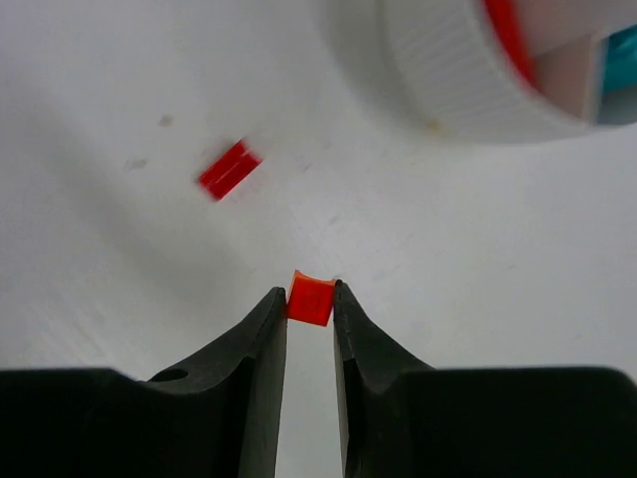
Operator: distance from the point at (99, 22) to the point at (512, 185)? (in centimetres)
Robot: 26.3cm
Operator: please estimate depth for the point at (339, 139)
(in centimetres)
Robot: 24.3cm
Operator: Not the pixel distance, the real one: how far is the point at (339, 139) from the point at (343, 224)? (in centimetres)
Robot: 5.0cm
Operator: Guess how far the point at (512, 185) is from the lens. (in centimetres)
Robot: 28.2cm
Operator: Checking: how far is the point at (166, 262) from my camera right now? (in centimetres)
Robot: 22.3cm
